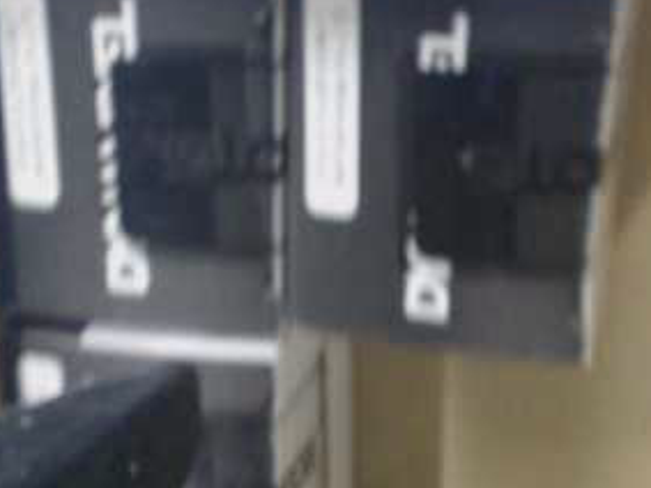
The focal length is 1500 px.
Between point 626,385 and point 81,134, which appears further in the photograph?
point 626,385

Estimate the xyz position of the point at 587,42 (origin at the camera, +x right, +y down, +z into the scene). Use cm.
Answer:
(3.8, -2.9, 21.5)

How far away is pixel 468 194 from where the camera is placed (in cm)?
22.5

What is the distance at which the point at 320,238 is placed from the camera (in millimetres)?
233

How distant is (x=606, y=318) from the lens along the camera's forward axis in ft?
0.925

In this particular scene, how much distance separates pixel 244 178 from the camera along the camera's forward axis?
0.233m

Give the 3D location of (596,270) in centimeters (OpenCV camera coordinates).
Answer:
(4.1, 0.4, 22.7)

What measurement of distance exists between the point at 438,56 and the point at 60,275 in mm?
72

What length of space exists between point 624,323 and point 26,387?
0.364 ft

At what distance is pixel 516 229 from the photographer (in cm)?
22.5

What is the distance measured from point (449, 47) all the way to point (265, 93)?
0.096 feet

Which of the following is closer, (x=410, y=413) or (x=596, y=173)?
(x=596, y=173)

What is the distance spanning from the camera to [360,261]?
0.763 feet

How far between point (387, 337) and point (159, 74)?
0.053m

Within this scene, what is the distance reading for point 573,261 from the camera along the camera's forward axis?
8.83 inches

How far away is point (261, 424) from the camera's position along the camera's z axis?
0.247 meters

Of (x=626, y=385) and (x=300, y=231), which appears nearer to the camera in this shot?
(x=300, y=231)

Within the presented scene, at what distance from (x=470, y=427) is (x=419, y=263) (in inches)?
2.95

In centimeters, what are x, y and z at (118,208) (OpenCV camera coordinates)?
(-3.2, -0.5, 23.9)

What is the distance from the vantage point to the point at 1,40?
0.235 meters

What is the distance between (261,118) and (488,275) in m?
0.042
